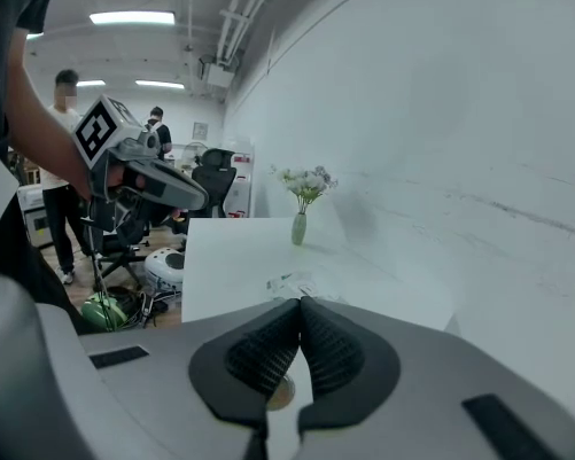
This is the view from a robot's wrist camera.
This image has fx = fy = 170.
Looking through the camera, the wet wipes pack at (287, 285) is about 44.0 cm away.
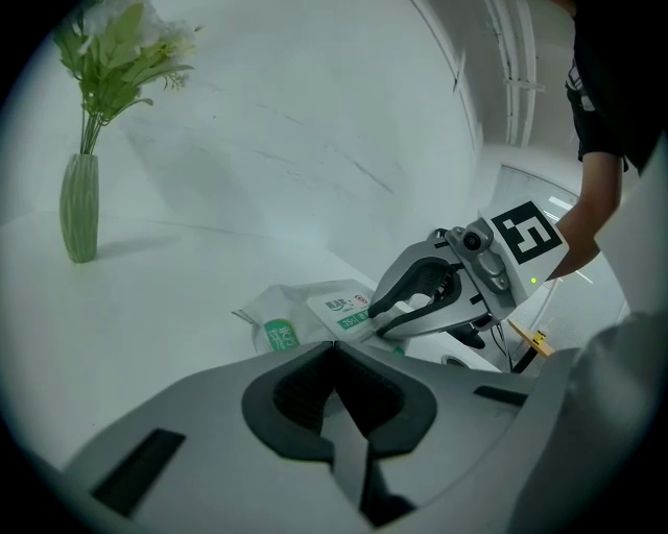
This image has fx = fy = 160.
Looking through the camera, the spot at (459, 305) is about 11.9 cm away.
